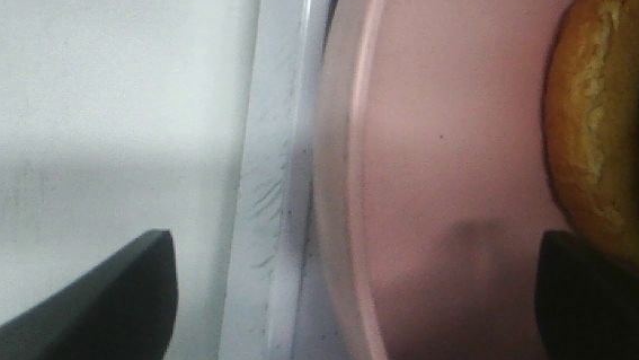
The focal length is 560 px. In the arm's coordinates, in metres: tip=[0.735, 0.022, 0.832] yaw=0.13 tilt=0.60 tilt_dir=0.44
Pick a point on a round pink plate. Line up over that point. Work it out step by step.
Round pink plate: pixel (450, 155)
Spot straight below the gripper: (303, 231)
Gap right in the picture ≈ 0.049 m
Gap up in the picture ≈ 0.014 m
Picture right, in the arm's axes = (cos(yaw), sin(yaw)) = (cos(0.13), sin(0.13)) = (0.992, 0.130)
Picture up, in the arm's axes = (-sin(yaw), cos(yaw)) = (-0.130, 0.992)
Move = gap right × picture right + gap up × picture up = 0.049 × (0.992, 0.130) + 0.014 × (-0.130, 0.992) = (0.047, 0.020) m
Target = tip + move = (0.735, 0.022) + (0.047, 0.020) = (0.782, 0.042) m
Distance to move = √(0.047² + 0.020²) = 0.051 m
Lined up before moving (within 0.02 m)? 0.051 ≥ 0.02, so no
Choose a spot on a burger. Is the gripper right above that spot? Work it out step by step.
Burger: pixel (596, 99)
Spot straight below the gripper: (303, 231)
Gap right in the picture ≈ 0.094 m
Gap up in the picture ≈ 0.028 m
Picture right, in the arm's axes = (cos(yaw), sin(yaw)) = (cos(0.13), sin(0.13)) = (0.992, 0.130)
Picture up, in the arm's axes = (-sin(yaw), cos(yaw)) = (-0.130, 0.992)
Move = gap right × picture right + gap up × picture up = 0.094 × (0.992, 0.130) + 0.028 × (-0.130, 0.992) = (0.090, 0.040) m
Target = tip + move = (0.735, 0.022) + (0.090, 0.040) = (0.825, 0.062) m
Distance to move = √(0.090² + 0.040²) = 0.098 m
Lined up (within 0.02 m)? 0.098 ≥ 0.02, so no
